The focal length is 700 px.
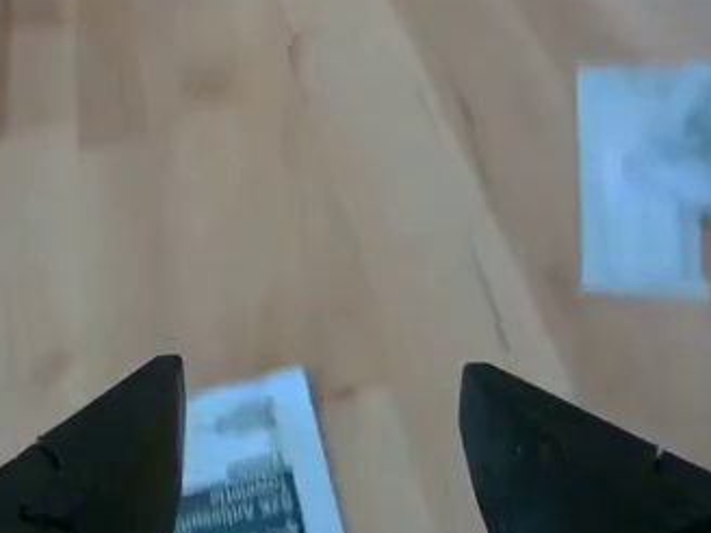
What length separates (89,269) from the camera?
0.741ft

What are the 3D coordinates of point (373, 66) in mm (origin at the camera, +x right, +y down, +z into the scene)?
(6, -76, 270)

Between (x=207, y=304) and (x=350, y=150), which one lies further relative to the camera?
(x=350, y=150)

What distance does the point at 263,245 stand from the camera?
0.23m

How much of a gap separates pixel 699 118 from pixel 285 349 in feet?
0.50

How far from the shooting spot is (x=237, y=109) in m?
0.26

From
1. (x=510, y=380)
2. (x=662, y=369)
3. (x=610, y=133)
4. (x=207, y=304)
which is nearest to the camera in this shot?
(x=510, y=380)

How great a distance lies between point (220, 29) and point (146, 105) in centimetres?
5.0

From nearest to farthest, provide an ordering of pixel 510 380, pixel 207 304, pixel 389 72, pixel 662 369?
1. pixel 510 380
2. pixel 662 369
3. pixel 207 304
4. pixel 389 72

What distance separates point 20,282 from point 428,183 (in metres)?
0.14

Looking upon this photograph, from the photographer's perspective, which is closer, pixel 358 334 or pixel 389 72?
pixel 358 334

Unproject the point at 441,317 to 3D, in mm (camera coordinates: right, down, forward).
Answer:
(24, 15, 207)

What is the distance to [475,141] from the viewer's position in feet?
0.80

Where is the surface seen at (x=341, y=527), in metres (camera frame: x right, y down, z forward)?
(-0.004, 0.065, 0.174)

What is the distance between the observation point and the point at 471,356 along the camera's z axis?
7.85 inches

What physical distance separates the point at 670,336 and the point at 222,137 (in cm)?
15.9

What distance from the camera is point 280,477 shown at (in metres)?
0.18

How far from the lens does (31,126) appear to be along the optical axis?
0.882 ft

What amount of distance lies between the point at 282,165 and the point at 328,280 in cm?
5.2

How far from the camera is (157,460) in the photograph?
0.08 metres

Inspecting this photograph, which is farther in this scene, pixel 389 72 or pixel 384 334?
pixel 389 72

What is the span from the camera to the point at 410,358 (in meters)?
0.20

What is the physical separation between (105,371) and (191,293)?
1.41 inches
